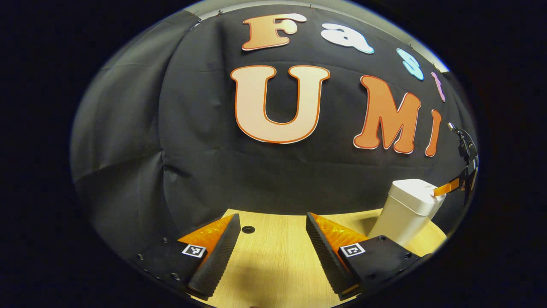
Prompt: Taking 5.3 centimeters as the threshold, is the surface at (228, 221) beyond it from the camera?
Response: Yes.

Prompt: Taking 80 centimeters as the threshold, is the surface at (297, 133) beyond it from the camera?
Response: No.

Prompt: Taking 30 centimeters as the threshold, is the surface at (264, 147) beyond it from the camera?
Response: Yes.

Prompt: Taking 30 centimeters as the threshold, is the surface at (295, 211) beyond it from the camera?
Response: Yes.

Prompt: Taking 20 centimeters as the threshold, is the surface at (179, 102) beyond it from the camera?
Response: Yes.

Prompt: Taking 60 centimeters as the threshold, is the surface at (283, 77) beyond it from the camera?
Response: No.

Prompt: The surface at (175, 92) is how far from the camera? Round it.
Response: The depth is 32 centimeters.

